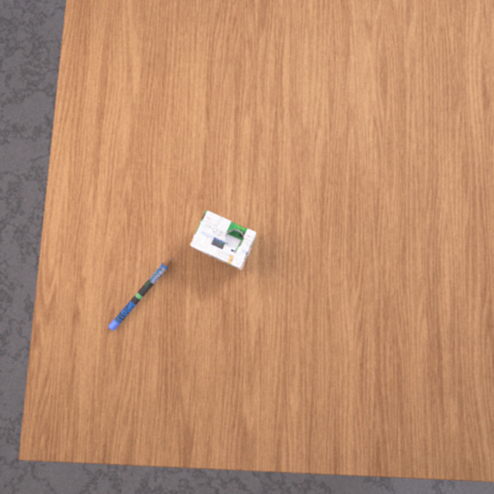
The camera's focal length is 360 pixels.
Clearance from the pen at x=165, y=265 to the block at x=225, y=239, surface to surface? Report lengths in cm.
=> Approximately 4 centimetres
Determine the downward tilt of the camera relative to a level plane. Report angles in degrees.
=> Approximately 83°
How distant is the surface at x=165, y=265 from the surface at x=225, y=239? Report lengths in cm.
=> Approximately 10 centimetres
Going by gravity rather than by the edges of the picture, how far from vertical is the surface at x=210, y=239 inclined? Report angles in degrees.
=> Approximately 90°
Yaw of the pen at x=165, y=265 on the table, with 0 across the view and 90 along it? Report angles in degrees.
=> Approximately 50°
